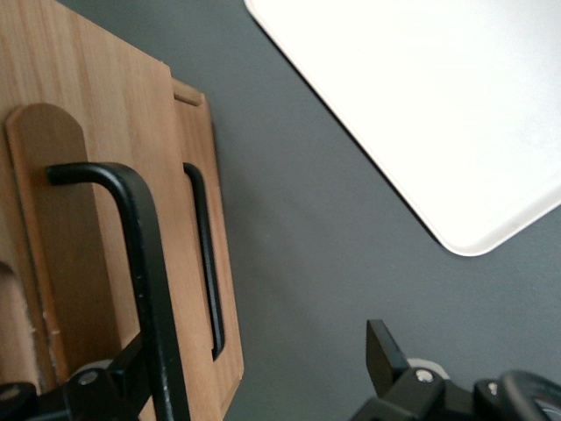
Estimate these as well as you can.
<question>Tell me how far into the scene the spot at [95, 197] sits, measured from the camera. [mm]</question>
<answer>I'd estimate 152mm.</answer>
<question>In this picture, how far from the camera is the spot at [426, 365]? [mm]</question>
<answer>Maybe 100mm.</answer>
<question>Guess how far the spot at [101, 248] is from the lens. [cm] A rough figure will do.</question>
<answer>Looks like 15cm.</answer>
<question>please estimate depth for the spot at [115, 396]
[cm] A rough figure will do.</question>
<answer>It's roughly 8cm from the lens.</answer>
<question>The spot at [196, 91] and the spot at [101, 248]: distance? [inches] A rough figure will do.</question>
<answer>They're about 10in apart.</answer>
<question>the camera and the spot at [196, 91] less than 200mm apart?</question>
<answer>no</answer>
